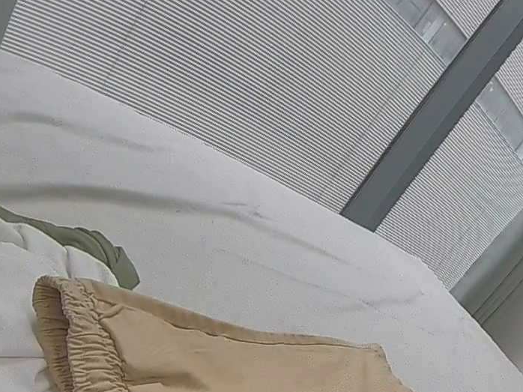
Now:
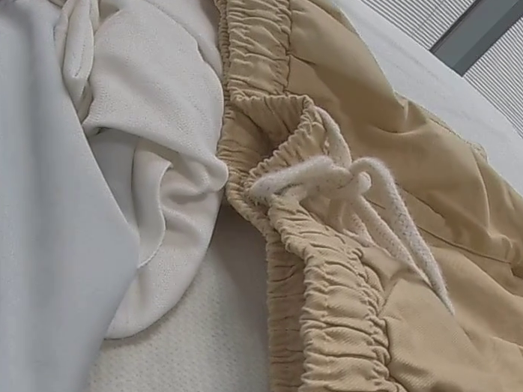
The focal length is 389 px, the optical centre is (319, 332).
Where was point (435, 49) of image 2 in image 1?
[353, 201]
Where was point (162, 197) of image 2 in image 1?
out of view
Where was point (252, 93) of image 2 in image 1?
out of view
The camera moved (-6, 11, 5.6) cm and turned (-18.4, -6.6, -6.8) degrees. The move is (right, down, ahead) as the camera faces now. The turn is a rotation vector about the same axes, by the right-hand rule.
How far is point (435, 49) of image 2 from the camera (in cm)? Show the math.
Same point in image 1: (353, 201)
Lens distortion: too large to triangulate
Depth ≈ 120.1 cm
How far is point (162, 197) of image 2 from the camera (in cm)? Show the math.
Same point in image 1: out of view, so can't triangulate
Depth ≈ 10.9 cm
